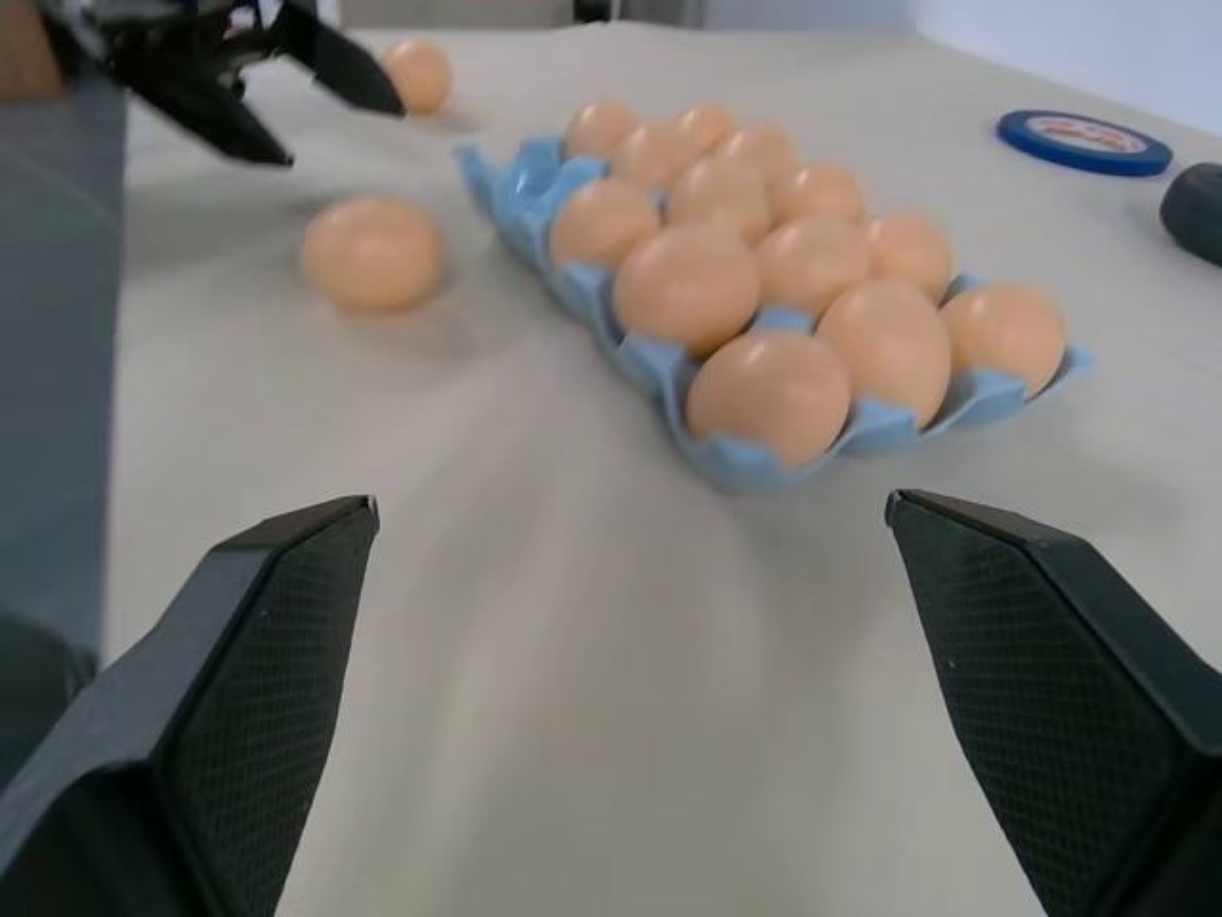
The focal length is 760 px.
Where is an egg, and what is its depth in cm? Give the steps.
Location: (774, 390)
Edges: (700, 372), (846, 415)
Size in the image = sqrt((846 - 700)^2 + (415 - 372)^2) = 152 px
True size ≈ 4.0 cm
Depth = focal length * true size / size in the image = 760 * 4.0 / 152 = 20.0 cm
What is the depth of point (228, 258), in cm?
29.8
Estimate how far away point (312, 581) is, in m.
0.080
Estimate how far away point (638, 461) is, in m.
0.227
